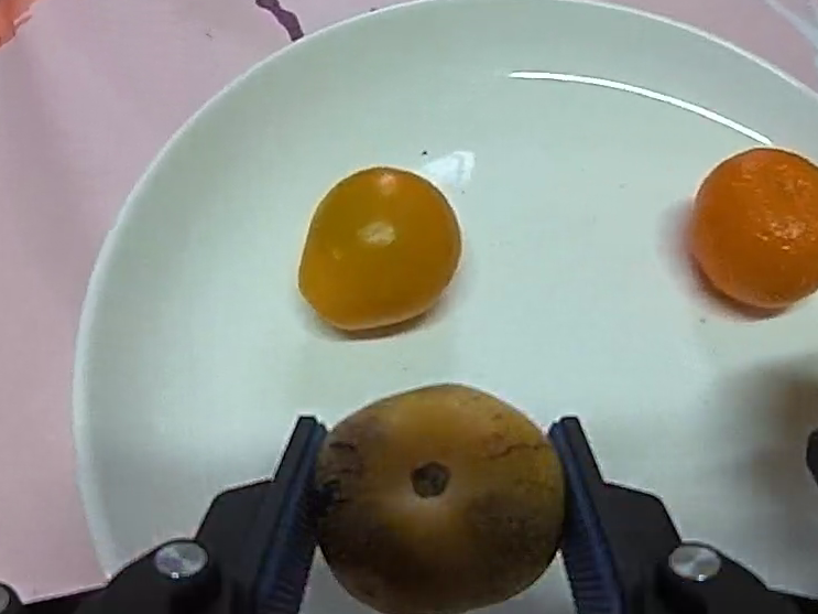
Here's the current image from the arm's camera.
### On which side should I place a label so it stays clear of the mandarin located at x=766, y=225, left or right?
left

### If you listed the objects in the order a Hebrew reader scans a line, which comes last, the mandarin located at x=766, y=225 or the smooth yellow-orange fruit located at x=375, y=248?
the smooth yellow-orange fruit

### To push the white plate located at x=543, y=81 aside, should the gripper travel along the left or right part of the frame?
right

